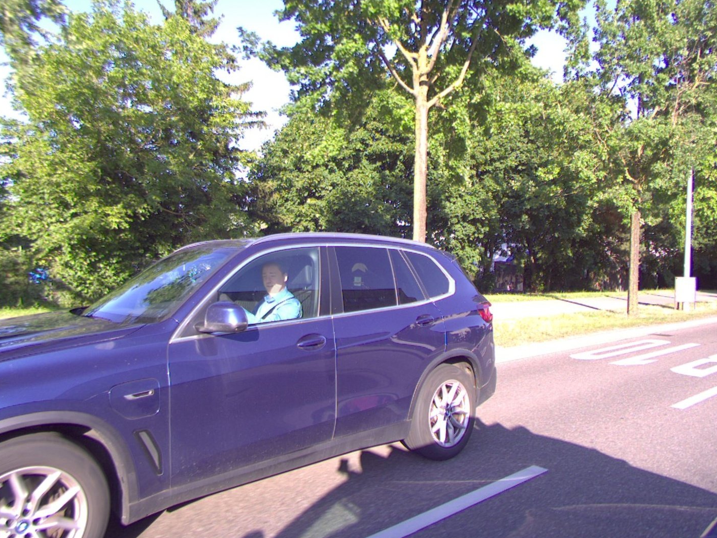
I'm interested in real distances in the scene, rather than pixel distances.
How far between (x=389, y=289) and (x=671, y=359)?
22.8ft

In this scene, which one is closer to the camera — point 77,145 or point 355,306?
point 355,306

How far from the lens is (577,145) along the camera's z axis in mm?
18354

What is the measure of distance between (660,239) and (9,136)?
4208 cm

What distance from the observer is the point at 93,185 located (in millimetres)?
14584

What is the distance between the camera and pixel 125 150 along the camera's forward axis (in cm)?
1517

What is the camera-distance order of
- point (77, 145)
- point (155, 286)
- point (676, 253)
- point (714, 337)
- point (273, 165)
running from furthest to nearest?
point (676, 253)
point (273, 165)
point (77, 145)
point (714, 337)
point (155, 286)

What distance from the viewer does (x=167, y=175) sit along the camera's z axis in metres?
15.4

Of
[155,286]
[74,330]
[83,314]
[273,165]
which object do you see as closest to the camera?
[74,330]

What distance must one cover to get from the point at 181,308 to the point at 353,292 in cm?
119

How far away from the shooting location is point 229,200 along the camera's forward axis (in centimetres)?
1921

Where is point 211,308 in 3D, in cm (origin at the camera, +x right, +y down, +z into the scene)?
(-91, 24, 305)

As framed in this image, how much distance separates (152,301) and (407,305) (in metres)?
2.12

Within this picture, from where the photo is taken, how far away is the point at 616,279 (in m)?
44.1

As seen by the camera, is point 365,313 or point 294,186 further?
point 294,186

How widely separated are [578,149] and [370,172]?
1023cm

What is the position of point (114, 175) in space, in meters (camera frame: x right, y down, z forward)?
(-8.16, -3.00, 16.35)

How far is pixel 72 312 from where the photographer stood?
3507mm

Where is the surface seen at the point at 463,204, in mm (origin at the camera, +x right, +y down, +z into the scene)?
(4609, -2763, 22678)

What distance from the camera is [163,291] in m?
4.16

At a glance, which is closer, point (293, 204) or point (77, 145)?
point (77, 145)

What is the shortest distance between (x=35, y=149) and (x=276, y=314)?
1549 cm

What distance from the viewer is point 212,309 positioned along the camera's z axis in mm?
2995
